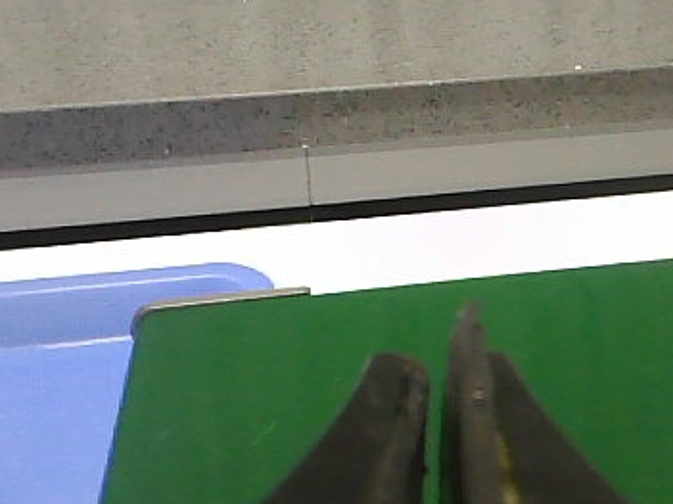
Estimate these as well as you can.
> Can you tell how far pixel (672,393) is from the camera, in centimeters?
36.2 cm
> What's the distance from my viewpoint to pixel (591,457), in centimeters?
33.8 cm
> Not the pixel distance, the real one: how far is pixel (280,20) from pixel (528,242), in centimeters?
25.2 cm
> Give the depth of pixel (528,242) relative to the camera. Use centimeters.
58.5 cm
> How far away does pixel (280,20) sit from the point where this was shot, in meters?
0.689 m
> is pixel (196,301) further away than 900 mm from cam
No
